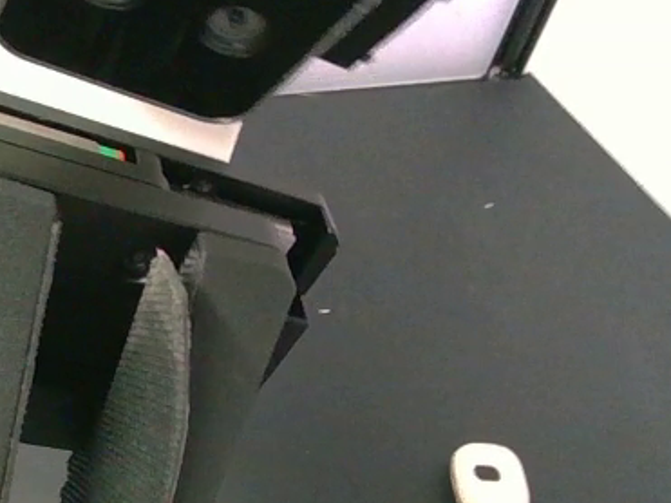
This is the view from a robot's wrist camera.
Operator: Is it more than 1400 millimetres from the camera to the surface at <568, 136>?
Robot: no
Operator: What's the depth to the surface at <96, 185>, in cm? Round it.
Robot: 12 centimetres
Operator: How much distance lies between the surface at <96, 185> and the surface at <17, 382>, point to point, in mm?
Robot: 33 millimetres
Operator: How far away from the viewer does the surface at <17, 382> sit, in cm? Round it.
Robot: 11 centimetres
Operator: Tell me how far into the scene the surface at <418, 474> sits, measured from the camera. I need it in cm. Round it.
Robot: 54 centimetres
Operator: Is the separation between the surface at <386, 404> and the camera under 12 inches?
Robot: no
